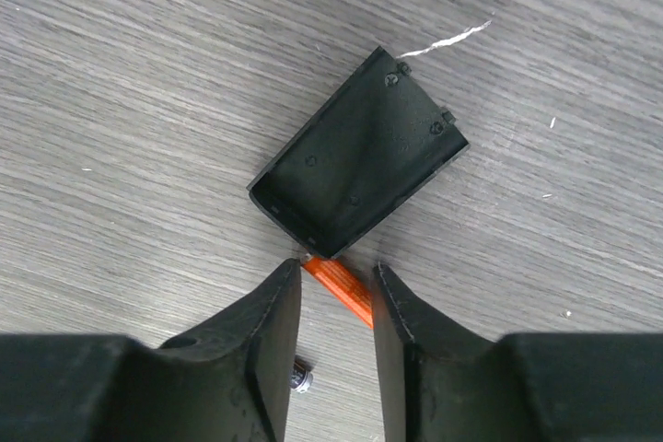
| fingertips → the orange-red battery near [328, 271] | 0.003 meters. |
